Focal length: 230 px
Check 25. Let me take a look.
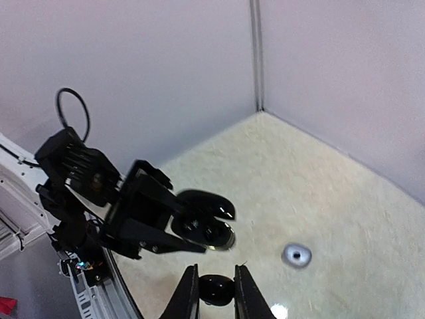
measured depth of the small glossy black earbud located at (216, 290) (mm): 86
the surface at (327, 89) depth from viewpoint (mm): 606
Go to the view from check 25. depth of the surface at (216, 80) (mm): 742
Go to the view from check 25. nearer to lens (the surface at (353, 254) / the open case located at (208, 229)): open case located at (208, 229)
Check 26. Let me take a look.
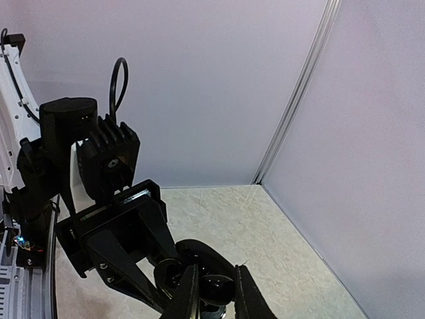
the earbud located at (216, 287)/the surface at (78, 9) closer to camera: earbud located at (216, 287)
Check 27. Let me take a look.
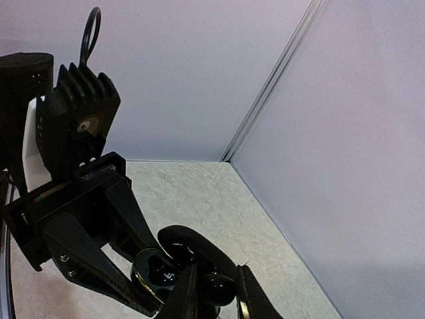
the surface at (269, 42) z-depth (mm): 634
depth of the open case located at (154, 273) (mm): 105
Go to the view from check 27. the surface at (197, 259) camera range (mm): 109
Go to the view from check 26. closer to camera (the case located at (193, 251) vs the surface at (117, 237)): case located at (193, 251)
